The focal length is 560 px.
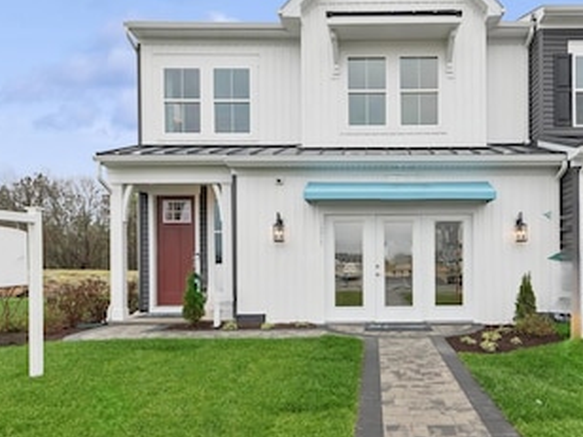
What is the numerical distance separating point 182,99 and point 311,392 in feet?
33.7

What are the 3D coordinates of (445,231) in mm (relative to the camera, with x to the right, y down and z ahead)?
(3337, 292, 11673)

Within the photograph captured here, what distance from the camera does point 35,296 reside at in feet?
24.8

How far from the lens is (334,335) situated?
32.7 ft

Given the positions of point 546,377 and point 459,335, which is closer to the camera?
point 546,377

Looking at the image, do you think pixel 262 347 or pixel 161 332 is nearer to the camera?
pixel 262 347

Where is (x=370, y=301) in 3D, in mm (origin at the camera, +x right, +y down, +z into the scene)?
(1713, 1806, 11766)

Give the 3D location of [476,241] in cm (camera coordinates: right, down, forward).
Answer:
(394, 48, 1144)

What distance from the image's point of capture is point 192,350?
9.17 m

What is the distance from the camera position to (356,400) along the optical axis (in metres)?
5.96

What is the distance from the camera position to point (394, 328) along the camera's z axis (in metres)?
10.9

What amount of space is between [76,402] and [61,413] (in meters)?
0.45

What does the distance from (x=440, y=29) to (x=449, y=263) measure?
5348mm

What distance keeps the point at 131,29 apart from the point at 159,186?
3.93 meters

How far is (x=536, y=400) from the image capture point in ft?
18.2

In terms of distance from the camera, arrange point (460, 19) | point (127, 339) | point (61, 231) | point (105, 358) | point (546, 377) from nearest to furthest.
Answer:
1. point (546, 377)
2. point (105, 358)
3. point (127, 339)
4. point (460, 19)
5. point (61, 231)

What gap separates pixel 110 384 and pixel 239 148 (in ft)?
25.2

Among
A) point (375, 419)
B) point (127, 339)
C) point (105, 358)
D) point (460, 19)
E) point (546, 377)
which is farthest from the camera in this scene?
point (460, 19)

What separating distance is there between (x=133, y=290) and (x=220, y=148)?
458 cm

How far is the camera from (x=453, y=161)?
449 inches

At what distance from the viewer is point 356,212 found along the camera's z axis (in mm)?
11935

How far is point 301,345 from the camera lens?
9158 mm

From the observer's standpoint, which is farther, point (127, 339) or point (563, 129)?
point (563, 129)
